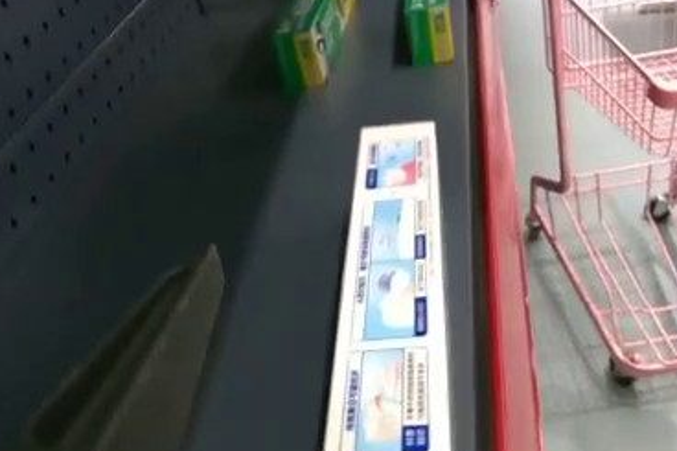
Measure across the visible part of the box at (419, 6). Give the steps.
True span ~ 3.7 cm
Edge pixels: (403, 8), (447, 4)
Span in the image = sqrt((447 - 403)**2 + (8 - 4)**2) = 44 px
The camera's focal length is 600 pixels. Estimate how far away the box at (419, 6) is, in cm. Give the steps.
Depth = focal length * true span / span in the image = 600 * 3.7 / 44 = 50.5 cm
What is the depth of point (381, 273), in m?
0.24
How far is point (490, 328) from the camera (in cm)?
29.5
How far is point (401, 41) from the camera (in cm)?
56.3
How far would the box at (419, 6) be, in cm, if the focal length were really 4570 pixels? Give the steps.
Depth = focal length * true span / span in the image = 4570 * 3.7 / 44 = 384.3 cm
